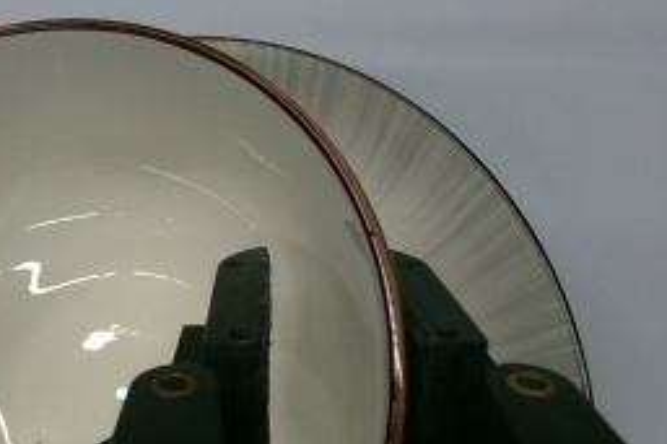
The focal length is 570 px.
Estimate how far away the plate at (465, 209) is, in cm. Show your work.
Physical span ≈ 9.7 cm
Opposite edges: (295, 50), (585, 368)
Span in pixels = √((585 - 295)² + (368 - 50)²) = 430 px
Distance = focal length × physical span / span in pixels = 570 × 9.7 / 430 = 12.9 cm
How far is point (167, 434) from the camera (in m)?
0.060
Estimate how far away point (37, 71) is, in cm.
10.2
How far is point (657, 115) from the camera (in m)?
0.151
